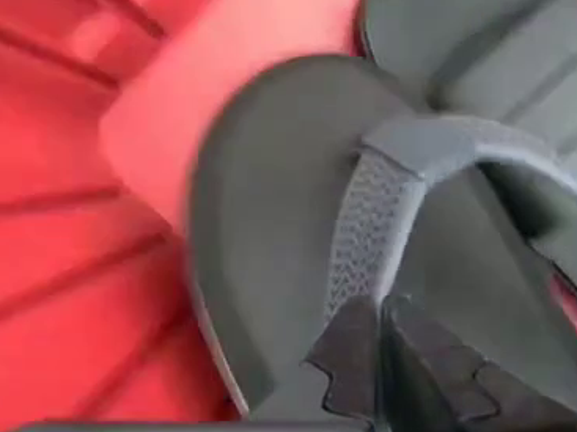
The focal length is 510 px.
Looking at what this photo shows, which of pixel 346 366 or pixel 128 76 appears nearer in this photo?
pixel 346 366

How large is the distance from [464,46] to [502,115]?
4.3 cm

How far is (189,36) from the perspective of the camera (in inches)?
9.90

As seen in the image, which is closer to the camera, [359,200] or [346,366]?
[346,366]

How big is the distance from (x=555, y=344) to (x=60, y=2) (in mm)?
217

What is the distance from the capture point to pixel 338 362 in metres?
0.071

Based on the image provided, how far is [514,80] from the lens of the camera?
199 mm

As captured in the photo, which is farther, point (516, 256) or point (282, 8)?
point (282, 8)

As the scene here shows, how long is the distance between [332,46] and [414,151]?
0.455 ft

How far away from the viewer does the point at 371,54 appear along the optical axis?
229 mm

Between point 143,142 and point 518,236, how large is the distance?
179 mm

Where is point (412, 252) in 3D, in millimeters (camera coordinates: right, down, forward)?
(48, 14, 191)

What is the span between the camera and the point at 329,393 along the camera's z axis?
0.063m

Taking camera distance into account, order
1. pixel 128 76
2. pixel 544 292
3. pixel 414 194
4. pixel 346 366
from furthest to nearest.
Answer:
pixel 128 76
pixel 544 292
pixel 414 194
pixel 346 366

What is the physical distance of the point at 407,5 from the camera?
228 millimetres

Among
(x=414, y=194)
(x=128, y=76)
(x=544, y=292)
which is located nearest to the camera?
(x=414, y=194)

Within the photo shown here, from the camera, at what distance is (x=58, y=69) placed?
198 mm

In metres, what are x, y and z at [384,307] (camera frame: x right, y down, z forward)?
(0.018, 0.018, 0.096)

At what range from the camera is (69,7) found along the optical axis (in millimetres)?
178

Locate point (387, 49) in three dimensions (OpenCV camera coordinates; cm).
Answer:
(4.5, -7.5, 22.8)

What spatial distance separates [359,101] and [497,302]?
0.318ft

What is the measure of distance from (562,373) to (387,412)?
13.4cm

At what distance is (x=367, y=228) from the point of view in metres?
0.122
